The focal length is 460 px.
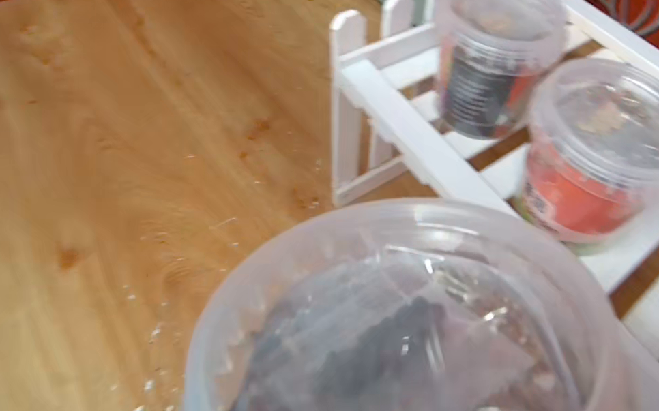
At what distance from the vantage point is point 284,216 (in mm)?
387

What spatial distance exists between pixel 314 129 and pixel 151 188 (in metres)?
0.144

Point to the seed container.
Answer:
(405, 378)

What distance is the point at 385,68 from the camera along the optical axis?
0.925 feet

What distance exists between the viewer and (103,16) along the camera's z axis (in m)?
0.540

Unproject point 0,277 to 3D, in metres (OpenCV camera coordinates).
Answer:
(-0.220, 0.042, 0.369)

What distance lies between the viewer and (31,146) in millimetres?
435

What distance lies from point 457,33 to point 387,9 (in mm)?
75

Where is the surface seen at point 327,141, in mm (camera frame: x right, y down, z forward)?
(0, -58, 432)

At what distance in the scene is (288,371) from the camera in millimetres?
77

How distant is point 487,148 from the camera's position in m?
0.251

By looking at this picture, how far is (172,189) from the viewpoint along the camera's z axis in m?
0.406

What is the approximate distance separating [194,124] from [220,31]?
0.139 m

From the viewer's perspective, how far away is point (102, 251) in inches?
14.82

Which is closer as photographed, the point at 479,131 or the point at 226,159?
the point at 479,131

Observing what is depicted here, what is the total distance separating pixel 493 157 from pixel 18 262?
337mm

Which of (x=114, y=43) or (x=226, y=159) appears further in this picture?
(x=114, y=43)

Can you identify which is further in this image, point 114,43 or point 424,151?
point 114,43
